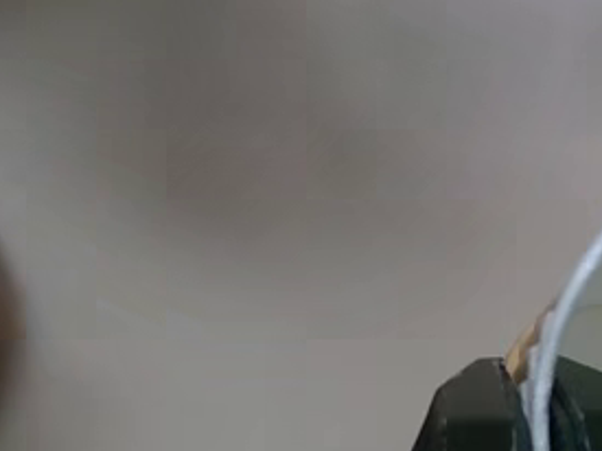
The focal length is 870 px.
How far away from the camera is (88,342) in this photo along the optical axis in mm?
261

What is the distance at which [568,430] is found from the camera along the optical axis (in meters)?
0.070

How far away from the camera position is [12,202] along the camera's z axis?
27.0 cm

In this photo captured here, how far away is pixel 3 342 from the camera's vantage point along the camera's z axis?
25.3cm

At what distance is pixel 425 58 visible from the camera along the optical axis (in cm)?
33.3

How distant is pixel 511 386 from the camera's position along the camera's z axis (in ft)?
0.256
